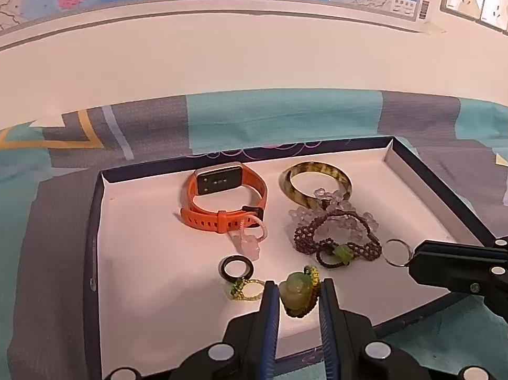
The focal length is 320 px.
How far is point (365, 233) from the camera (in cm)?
24.7
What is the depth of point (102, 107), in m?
0.284
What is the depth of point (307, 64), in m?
0.356
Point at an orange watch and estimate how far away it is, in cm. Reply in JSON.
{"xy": [223, 198], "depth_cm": 26.7}
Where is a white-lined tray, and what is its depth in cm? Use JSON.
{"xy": [147, 268], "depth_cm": 20.3}
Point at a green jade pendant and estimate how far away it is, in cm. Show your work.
Pixel: (297, 292)
Edges: (292, 273), (311, 311)
Size in pixels = sqrt((311 - 292)**2 + (311 - 273)**2) = 42 px
Physical size ~ 1.7 cm
Distance = focal length * physical size / size in pixels = 320 * 1.7 / 42 = 13.0 cm
